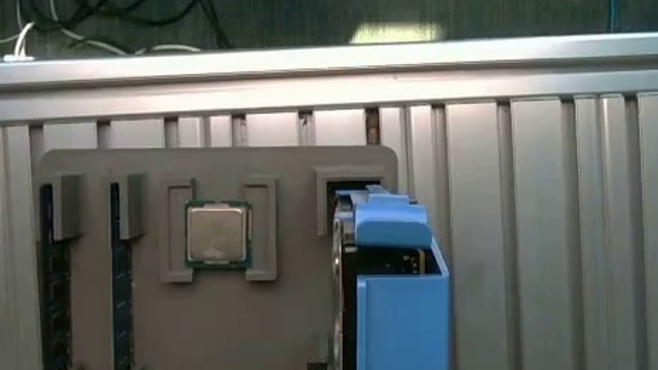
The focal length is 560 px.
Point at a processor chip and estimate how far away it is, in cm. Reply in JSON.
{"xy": [216, 224], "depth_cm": 31.3}
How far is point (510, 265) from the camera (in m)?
0.342
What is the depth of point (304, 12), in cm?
116.8
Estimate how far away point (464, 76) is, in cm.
34.0
